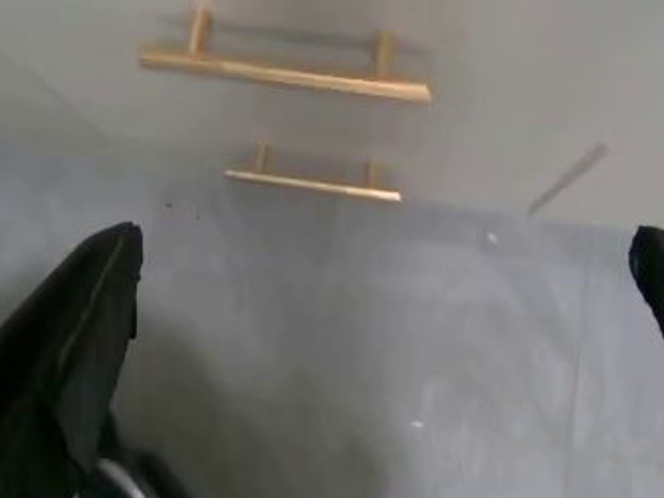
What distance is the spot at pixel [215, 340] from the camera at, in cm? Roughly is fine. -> 73 centimetres
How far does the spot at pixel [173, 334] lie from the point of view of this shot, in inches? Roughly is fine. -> 29 inches
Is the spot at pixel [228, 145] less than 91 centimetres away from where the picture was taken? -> Yes
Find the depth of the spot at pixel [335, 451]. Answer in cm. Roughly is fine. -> 72 centimetres
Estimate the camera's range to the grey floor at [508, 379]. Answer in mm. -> 708 millimetres
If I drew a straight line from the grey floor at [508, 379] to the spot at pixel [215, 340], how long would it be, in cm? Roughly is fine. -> 33 centimetres
